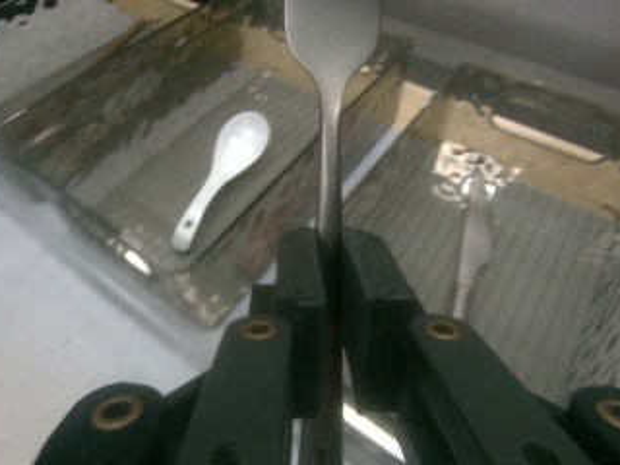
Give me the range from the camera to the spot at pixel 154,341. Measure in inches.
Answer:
around 10.4in
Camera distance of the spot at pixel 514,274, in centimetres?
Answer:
around 29.7cm
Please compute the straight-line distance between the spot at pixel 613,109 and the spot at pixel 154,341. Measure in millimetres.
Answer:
around 336mm
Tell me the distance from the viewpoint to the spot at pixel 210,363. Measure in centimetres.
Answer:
around 25.6cm
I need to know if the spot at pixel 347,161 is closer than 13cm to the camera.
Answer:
nope
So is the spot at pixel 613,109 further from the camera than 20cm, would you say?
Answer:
yep
